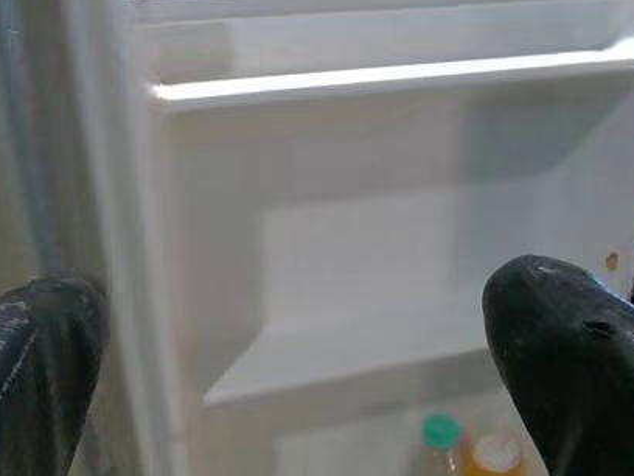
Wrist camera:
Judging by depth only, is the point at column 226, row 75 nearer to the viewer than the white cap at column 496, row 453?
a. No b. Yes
b. Yes

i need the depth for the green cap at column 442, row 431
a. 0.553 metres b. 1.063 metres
a. 0.553 metres

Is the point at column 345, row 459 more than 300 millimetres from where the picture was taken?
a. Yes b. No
a. Yes

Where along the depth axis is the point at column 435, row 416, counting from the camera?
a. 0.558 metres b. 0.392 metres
a. 0.558 metres

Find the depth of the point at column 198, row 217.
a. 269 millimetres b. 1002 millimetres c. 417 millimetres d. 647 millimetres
c. 417 millimetres

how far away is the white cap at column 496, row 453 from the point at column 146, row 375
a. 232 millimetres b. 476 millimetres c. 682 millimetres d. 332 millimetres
d. 332 millimetres

